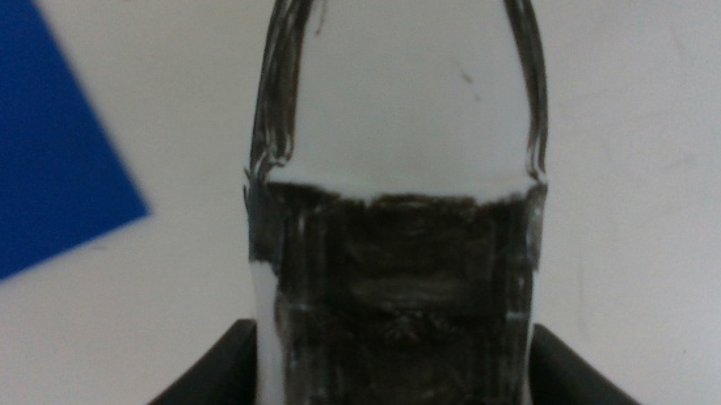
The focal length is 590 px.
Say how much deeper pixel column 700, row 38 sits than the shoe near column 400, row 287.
The range offset of pixel column 700, row 38 beyond the shoe near column 400, row 287 is 8 centimetres.
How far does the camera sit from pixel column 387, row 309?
The range from the camera to pixel column 387, row 309 is 8 centimetres.
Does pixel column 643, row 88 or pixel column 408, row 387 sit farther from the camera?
Looking at pixel column 643, row 88 and pixel column 408, row 387, the one further back is pixel column 643, row 88.
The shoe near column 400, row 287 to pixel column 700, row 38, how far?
The vector from the shoe near column 400, row 287 to pixel column 700, row 38 has a length of 13 centimetres.
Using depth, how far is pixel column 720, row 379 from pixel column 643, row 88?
The segment joining pixel column 720, row 379 and pixel column 643, row 88 has a length of 9 centimetres.
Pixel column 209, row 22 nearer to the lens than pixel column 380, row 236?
no
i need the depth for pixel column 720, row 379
The distance from the camera to pixel column 720, row 379 is 17 centimetres.
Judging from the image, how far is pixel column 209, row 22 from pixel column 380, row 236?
A string stretched from pixel column 209, row 22 to pixel column 380, row 236 would measure 10 centimetres.
